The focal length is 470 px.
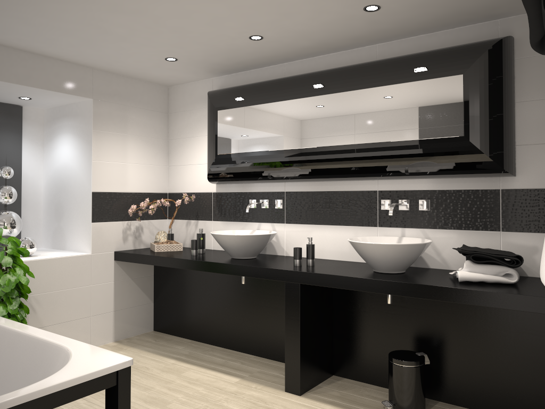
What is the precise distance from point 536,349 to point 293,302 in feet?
4.92

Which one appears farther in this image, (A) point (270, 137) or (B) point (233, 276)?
(B) point (233, 276)

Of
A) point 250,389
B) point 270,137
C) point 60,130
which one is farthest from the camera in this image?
point 60,130

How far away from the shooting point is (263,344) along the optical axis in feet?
13.1

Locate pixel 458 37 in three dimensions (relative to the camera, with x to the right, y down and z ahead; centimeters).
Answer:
(129, -105, 327)

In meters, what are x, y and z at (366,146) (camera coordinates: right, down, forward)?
(0.68, -0.31, 3.38)

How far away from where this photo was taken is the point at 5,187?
409 cm

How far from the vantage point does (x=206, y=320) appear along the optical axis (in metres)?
4.37

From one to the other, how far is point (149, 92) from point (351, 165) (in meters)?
2.40

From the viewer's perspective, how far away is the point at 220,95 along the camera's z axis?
4.27 m

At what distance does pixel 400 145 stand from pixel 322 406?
1.80 m

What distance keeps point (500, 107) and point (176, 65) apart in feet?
8.77

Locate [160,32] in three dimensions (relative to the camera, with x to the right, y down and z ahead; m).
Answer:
(-0.80, -1.12, 3.38)

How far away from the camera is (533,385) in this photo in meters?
2.80

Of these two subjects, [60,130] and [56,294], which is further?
[60,130]

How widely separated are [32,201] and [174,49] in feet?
7.25

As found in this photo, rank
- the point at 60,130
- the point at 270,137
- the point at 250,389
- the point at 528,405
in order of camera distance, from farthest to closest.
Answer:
the point at 60,130 → the point at 270,137 → the point at 250,389 → the point at 528,405

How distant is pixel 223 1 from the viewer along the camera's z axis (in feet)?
9.34

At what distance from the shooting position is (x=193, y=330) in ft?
14.7

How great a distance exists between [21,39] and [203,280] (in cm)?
248

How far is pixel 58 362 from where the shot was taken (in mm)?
2124

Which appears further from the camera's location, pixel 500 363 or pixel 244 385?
pixel 244 385

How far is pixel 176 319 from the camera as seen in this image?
15.1 feet
